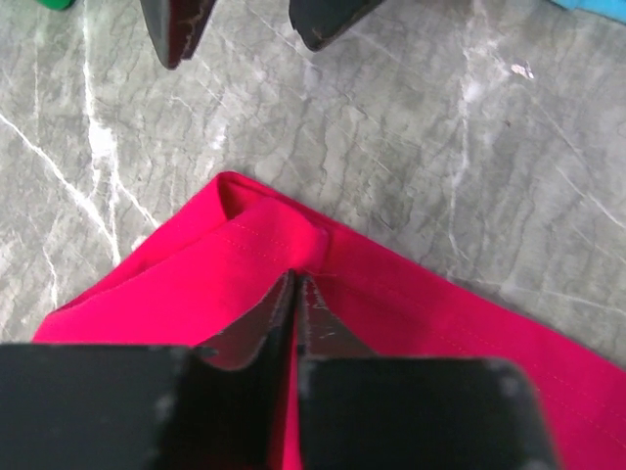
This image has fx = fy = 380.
The picture puts point (67, 352) at a depth of 3 cm.
The range from the camera to point (591, 390) is 13 cm.
The depth of point (138, 264) is 17 cm.
The distance separating point (474, 308) and point (138, 264) is roughly 14 cm.
The z-distance from the camera to point (474, 308) is 14 cm.
The distance of point (588, 71) from point (391, 322) is about 12 cm.
The estimated depth of point (588, 71) from the camera is 14 cm.
The range from the camera to point (391, 322) is 15 cm.
